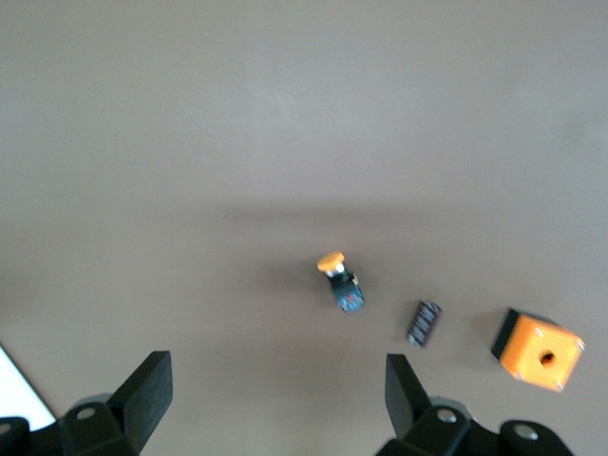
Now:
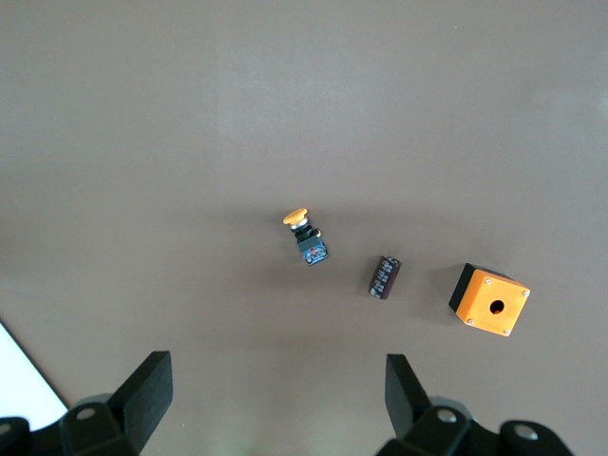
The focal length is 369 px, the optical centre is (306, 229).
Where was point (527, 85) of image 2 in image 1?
[577, 123]
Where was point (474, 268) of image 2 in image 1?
[518, 314]
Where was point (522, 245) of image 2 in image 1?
[570, 289]
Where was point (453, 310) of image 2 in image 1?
[496, 358]
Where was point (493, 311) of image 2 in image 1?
[544, 363]
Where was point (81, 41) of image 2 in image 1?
[108, 80]
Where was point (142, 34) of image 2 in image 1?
[172, 73]
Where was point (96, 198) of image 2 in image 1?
[120, 240]
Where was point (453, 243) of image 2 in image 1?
[496, 287]
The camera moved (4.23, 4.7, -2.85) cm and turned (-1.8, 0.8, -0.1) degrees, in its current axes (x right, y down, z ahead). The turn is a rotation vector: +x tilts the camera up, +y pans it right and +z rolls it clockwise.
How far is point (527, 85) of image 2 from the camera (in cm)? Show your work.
Match in image 1: (577, 123)
Lens distortion: small
With the camera's turn undone = (577, 123) rotated by (1.8, -0.8, 0.1) degrees = (572, 112)
Shift in x = 572 - 527 = 45 px
Pixels from centre = 572 - 306 = 266 px
Depth = (focal length * move right - pixels from centre * move ahead) / shift = (369 * 4.23 - 266 * (-2.85)) / 45 = (1560.87 - (-758.1)) / 45 = 2318.97 / 45 = 51.5 cm
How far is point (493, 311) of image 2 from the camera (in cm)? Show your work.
Match in image 1: (544, 363)
Lens distortion: small
With the camera's turn undone = (544, 363) rotated by (1.8, -0.8, 0.1) degrees = (534, 349)
Shift in x = 534 - 493 = 41 px
Pixels from centre = 534 - 306 = 228 px
Depth = (focal length * move right - pixels from centre * move ahead) / shift = (369 * 4.23 - 228 * (-2.85)) / 41 = (1560.87 - (-649.8)) / 41 = 2210.67 / 41 = 53.9 cm
